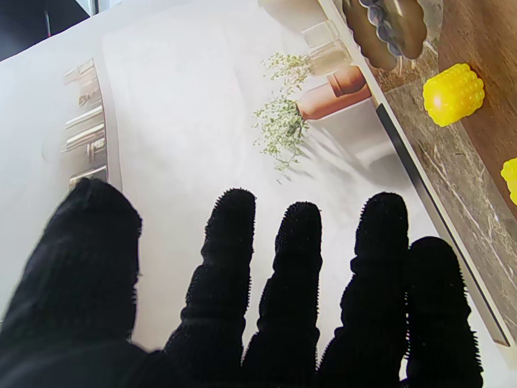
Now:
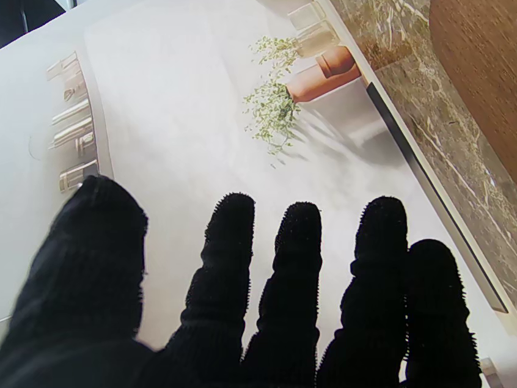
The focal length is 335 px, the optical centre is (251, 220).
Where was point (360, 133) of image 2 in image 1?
[368, 154]
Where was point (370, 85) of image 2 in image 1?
[380, 106]
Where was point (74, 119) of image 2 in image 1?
[87, 124]
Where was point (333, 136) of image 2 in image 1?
[341, 155]
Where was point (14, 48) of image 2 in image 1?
[35, 52]
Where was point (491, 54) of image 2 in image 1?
[496, 95]
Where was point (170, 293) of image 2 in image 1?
[170, 303]
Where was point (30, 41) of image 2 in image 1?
[50, 47]
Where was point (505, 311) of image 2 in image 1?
[506, 344]
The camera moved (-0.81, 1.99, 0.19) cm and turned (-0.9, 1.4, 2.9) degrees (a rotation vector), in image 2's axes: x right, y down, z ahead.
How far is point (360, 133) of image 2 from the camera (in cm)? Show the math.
In image 1: (368, 154)
Lens distortion: small
Corrected for the turn = (368, 154) rotated by (0.9, -1.4, -2.9) degrees = (356, 143)
Disparity in y = 143 − 133 = 10 px
Pixels from centre = 143 − 220 = -77 px
Depth = (focal length × move down − pixels from centre × move ahead) ÷ disparity = (335 × 1.99 − (-77) × 0.19) ÷ 10 = (666.65 − (-14.63)) ÷ 10 = 681.28 ÷ 10 = 68.1 cm
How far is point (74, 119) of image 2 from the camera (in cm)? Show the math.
In image 1: (87, 124)
Lens distortion: small
Corrected for the turn = (87, 124) rotated by (0.9, -1.4, -2.9) degrees = (71, 126)
Disparity in y = 126 − 119 = 7 px, too small to triangulate
Depth ≈ 94.1 cm
